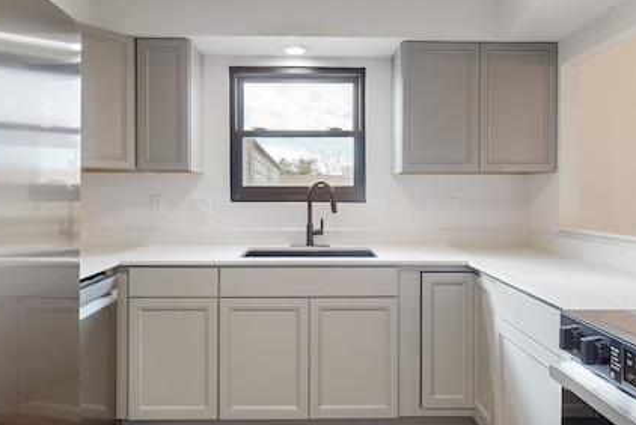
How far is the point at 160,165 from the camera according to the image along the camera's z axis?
9.07 ft

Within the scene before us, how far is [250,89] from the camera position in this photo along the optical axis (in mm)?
3156

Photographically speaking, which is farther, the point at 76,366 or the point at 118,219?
the point at 118,219

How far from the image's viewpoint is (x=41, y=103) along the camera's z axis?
1.31 m

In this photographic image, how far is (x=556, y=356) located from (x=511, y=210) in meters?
1.65

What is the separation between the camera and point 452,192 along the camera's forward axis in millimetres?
3162

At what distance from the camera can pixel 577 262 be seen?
8.05ft

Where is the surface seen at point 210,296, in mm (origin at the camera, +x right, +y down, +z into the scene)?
(-515, 397, 2488)

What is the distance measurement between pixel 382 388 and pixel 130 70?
81.2 inches

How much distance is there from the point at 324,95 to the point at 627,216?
1.95 m

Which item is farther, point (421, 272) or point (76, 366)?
point (421, 272)

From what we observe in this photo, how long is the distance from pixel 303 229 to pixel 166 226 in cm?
82

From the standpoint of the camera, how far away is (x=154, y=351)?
2.48 metres

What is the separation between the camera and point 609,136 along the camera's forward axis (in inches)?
118

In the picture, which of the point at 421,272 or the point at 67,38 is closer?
the point at 67,38

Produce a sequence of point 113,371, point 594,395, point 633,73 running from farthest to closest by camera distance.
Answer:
point 633,73 > point 113,371 > point 594,395

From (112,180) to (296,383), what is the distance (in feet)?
5.27

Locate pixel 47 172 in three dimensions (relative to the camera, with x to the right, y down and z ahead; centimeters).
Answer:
(-72, -11, 137)

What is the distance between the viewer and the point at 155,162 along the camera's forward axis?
2760mm

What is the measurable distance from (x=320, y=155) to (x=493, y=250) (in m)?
1.16

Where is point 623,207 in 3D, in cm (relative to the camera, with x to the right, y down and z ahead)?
(180, -3, 305)

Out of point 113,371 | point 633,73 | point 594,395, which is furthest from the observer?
point 633,73

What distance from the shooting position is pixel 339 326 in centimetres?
252
